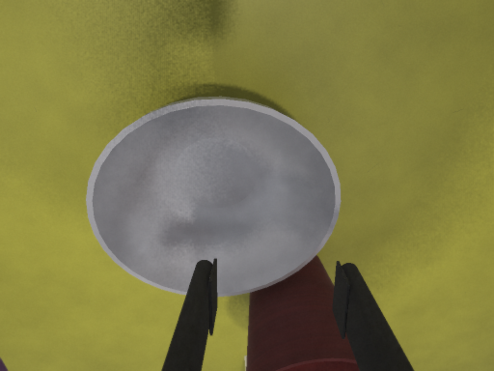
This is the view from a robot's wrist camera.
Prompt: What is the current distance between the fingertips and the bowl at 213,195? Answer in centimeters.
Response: I'd put it at 9.9 cm.

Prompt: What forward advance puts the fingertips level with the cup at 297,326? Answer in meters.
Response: 0.046 m or so.

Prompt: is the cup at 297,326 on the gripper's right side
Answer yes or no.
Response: Yes

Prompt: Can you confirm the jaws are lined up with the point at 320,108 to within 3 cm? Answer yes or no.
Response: No

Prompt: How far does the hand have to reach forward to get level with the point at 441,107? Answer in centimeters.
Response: The point at 441,107: 9.1 cm.

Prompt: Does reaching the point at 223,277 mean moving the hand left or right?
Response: Left, I think.

